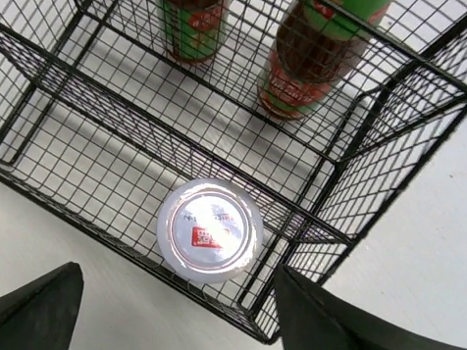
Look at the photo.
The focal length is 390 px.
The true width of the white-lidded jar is 5.9 centimetres.
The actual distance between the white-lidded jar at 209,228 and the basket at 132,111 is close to 7.6 centimetres.
